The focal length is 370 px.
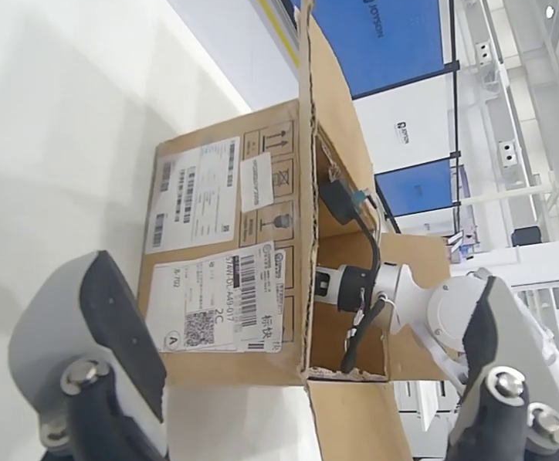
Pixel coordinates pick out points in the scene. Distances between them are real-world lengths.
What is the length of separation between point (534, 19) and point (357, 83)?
20.806 ft

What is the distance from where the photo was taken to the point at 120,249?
12.96 inches

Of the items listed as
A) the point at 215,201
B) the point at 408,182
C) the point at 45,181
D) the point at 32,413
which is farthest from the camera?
the point at 408,182

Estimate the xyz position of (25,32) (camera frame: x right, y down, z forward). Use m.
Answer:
(-0.187, -0.145, 0.283)

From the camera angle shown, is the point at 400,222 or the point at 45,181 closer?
the point at 45,181

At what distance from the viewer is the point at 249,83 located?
6.718 feet

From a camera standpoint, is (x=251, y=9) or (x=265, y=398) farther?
(x=251, y=9)

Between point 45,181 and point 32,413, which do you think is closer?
point 32,413

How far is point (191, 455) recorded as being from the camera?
1.153 ft

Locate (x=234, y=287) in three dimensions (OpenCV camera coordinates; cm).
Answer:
(-3.5, 4.5, 28.9)

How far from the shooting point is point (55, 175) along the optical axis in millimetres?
287

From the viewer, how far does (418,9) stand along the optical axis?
2.517 meters

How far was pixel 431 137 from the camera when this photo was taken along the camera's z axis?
371.2 centimetres

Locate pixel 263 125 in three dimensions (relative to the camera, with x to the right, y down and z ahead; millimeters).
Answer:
(-13, -93, 336)

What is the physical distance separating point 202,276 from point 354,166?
0.272 meters

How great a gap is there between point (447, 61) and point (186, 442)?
3.291 meters

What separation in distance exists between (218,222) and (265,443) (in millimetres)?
324

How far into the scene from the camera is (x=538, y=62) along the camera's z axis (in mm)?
6843

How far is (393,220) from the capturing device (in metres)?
5.508

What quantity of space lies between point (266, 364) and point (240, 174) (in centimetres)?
16.2

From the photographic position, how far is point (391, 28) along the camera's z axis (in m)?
2.657

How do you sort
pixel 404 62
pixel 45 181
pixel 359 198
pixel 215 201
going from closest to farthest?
1. pixel 45 181
2. pixel 215 201
3. pixel 359 198
4. pixel 404 62

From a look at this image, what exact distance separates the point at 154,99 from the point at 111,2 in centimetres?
9.2
